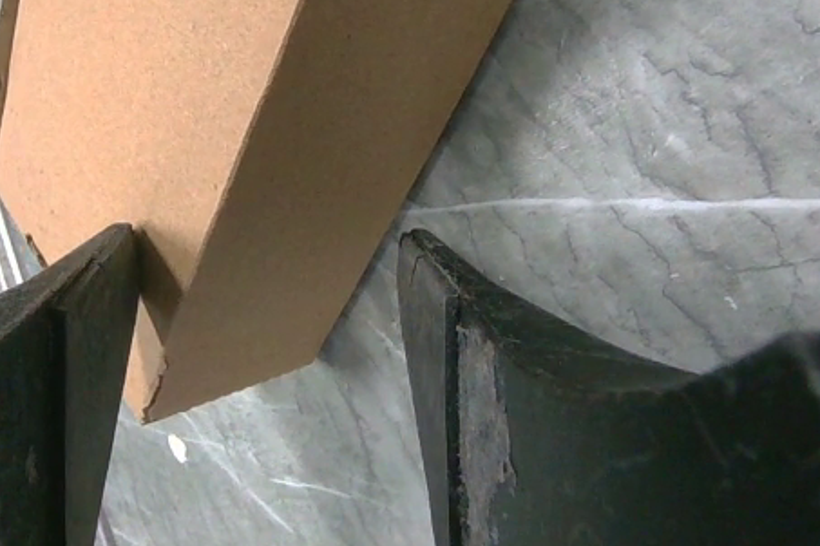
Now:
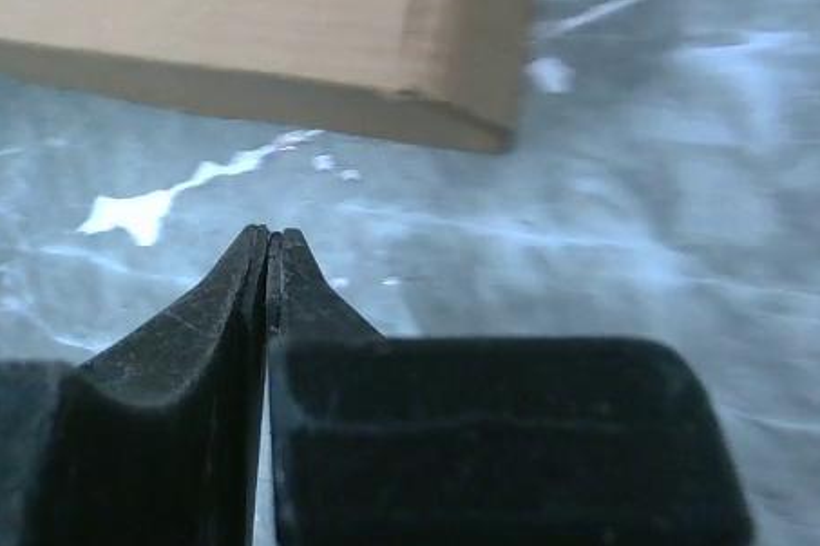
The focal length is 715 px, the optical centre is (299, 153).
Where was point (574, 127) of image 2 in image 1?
out of view
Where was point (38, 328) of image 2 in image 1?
hidden
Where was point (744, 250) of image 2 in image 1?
out of view
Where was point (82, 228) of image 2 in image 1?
out of view
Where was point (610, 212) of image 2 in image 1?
out of view
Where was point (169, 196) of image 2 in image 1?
out of view
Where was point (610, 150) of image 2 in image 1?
out of view
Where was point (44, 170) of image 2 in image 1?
out of view
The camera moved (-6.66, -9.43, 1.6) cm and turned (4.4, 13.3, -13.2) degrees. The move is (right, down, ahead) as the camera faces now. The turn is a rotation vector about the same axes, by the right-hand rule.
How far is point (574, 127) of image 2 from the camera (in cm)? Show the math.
In image 1: out of view, so can't triangulate
Depth ≈ 15.3 cm
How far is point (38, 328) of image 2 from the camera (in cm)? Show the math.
In image 1: hidden, so can't triangulate
Depth ≈ 23.7 cm
